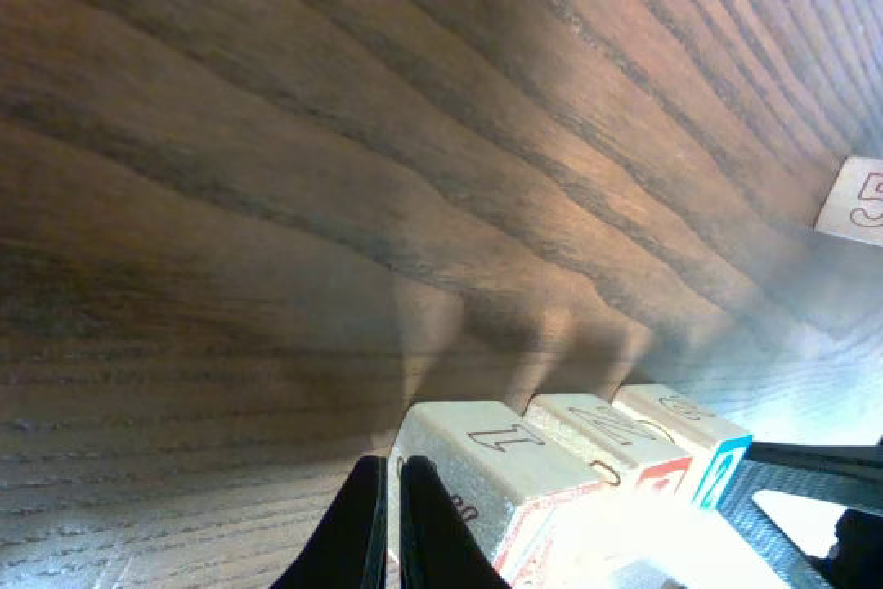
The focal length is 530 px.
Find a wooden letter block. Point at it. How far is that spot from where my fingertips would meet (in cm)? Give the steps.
Where the fingertips would meet: at (385, 484), depth: about 9.5 cm
Wooden letter block: at (635, 457), depth: about 11.7 cm
Forward = object depth - fingertip depth = 11.7 - 9.5 = 2.2 cm
Right of the fingertips: about 5.5 cm
Down from the fingertips: about 0.2 cm
Distance = sqrt(forward^2 + right^2 + down^2) = sqrt(2.2^2 + 5.5^2 + 0.2^2) = 5.9 cm
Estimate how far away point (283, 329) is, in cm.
8.3
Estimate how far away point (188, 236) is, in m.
0.069
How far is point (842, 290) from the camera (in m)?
0.282
